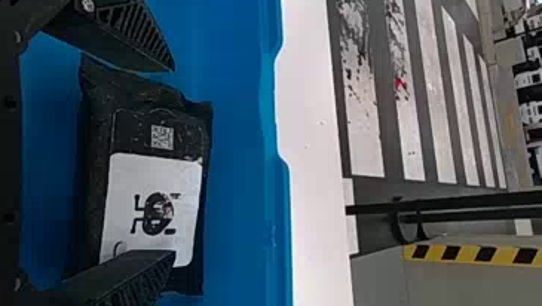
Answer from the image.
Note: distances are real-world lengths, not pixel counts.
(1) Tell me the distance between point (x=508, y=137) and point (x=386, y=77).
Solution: 4.53 m.
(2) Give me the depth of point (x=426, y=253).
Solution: 1.96 m.
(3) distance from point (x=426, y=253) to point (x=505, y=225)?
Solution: 3.46 m.
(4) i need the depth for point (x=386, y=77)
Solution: 2.35 m.
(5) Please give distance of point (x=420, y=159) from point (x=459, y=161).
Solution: 1.09 m.
